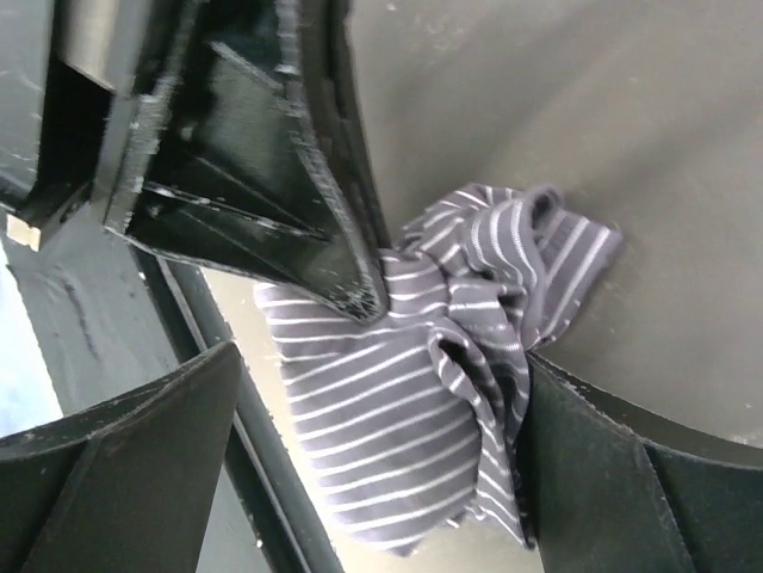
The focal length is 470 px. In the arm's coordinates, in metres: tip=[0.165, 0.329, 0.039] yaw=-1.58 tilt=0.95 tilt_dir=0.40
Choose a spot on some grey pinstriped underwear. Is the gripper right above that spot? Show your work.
Grey pinstriped underwear: at (394, 418)
Where the gripper would land: (369, 353)
Gap right in the image ≈ 0.011 m
Gap up in the image ≈ -0.017 m
Image right, in the arm's axes = (cos(yaw), sin(yaw)) = (cos(-1.58), sin(-1.58)) = (-0.009, -1.000)
Image up, in the arm's axes = (-sin(yaw), cos(yaw)) = (1.000, -0.009)
Move = gap right × image right + gap up × image up = 0.011 × (-0.009, -1.000) + (-0.017) × (1.000, -0.009) = (-0.017, -0.011) m
Goal = tip + move = (0.165, 0.329) + (-0.017, -0.011) = (0.148, 0.318) m
Length of the move = √((-0.017)² + (-0.011)²) = 0.02025 m
Lined up (within 0.02 m)? 0.02025 ≥ 0.02, so no
